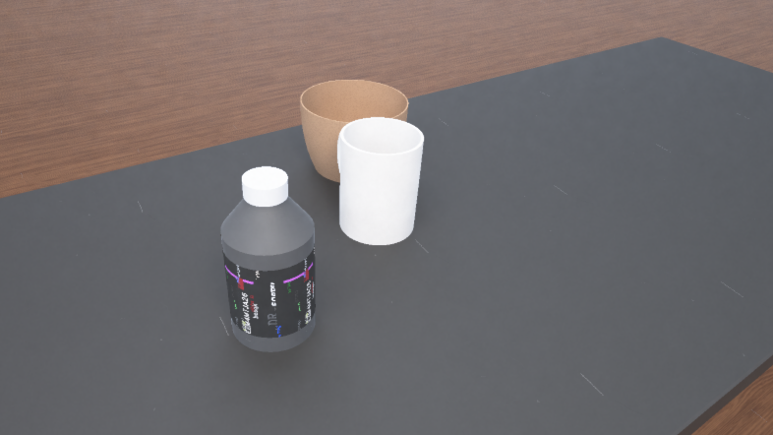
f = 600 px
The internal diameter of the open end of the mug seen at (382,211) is 0.07 meters.
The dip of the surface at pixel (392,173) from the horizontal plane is 90°.
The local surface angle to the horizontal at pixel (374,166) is 90°.
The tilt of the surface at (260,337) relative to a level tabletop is 89°.
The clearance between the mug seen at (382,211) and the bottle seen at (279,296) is 0.09 meters.
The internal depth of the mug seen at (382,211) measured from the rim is 0.09 meters.
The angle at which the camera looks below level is 34°.
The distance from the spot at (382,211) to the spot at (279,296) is 0.16 meters.
